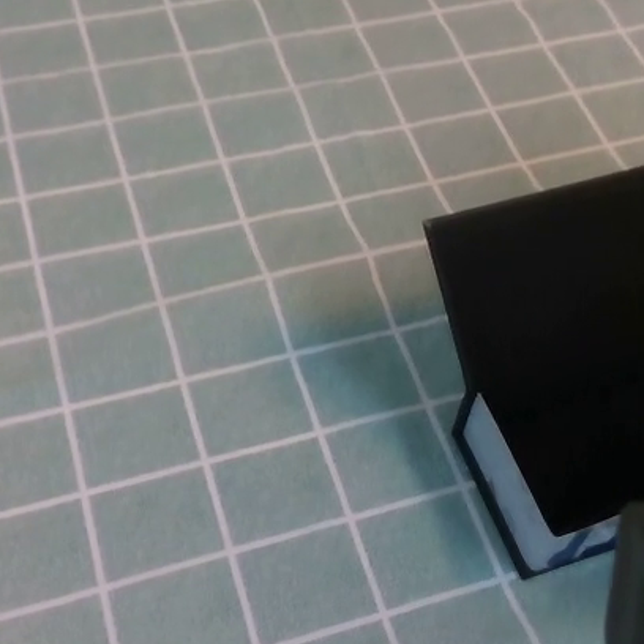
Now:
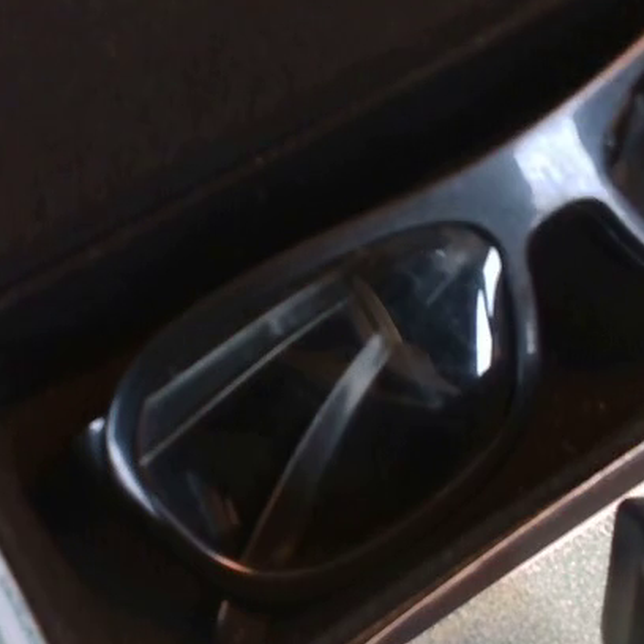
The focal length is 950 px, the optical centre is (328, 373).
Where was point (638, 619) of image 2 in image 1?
on the gripper
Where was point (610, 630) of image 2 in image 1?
on the gripper
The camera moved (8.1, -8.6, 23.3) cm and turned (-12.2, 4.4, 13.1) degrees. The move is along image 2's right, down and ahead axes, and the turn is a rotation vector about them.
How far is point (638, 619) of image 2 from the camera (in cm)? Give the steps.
Same point in image 1: it moves with the camera, so can't triangulate
Estimated depth ~ 10.0 cm
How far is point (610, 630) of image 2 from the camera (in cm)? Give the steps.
Same point in image 1: it moves with the camera, so can't triangulate
Estimated depth ~ 11.7 cm
